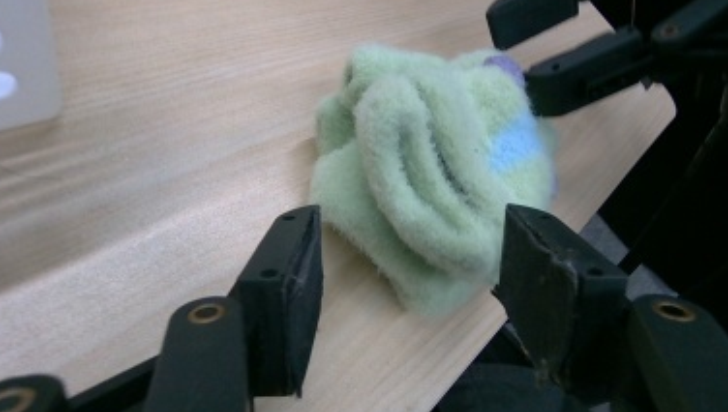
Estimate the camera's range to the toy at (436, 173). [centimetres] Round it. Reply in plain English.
The distance between the lens and the toy at (436, 173) is 13cm.

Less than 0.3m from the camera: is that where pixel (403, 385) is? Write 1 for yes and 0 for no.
1

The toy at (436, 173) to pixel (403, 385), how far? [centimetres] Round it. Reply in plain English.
Pixel (403, 385) lies at a distance from the toy at (436, 173) of about 7cm.

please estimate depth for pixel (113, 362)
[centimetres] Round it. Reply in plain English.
The z-distance from the camera to pixel (113, 362) is 11cm.

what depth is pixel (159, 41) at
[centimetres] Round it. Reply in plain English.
Along the camera's viewing axis, pixel (159, 41) is 16cm out.

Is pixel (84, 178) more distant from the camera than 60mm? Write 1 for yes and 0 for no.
1

